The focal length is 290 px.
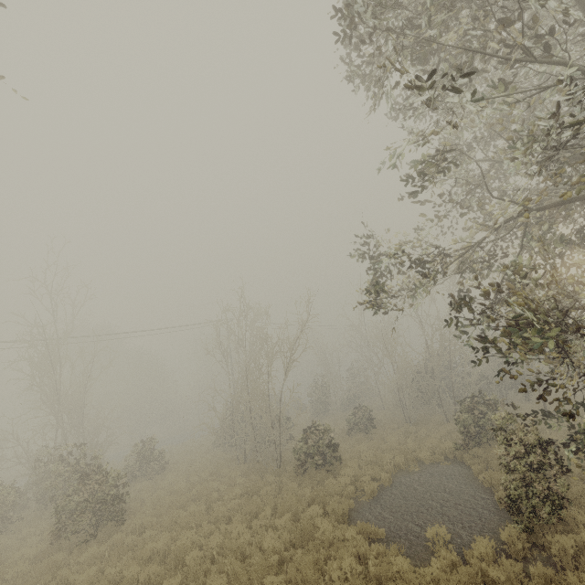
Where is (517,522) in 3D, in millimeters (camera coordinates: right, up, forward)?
(5865, -5984, 7613)

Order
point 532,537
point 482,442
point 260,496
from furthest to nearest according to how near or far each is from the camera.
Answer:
point 482,442 > point 260,496 > point 532,537

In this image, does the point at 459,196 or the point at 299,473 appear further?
the point at 299,473

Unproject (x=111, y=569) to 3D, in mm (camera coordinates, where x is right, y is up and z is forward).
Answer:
(-5752, -8840, 9320)

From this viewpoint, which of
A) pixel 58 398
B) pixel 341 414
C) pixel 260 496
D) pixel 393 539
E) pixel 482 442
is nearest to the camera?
pixel 393 539

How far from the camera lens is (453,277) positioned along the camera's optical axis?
70.8ft

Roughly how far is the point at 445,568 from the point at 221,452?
1850cm

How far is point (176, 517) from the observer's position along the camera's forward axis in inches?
504

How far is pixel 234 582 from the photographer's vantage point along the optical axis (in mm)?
7680

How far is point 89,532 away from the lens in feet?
38.3

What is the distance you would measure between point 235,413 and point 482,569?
1495 centimetres

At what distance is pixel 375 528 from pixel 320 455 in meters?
5.98

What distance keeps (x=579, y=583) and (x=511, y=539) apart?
6.43 ft

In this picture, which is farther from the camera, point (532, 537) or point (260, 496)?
point (260, 496)

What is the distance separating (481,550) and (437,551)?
4.73ft

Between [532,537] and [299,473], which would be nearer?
[532,537]

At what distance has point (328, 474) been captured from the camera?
1395cm

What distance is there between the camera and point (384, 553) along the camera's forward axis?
8203 mm

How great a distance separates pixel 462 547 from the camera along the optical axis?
7.55 meters

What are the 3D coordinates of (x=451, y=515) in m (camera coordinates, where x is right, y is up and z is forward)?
(5.22, -7.33, 9.63)

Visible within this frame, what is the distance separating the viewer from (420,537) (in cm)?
880
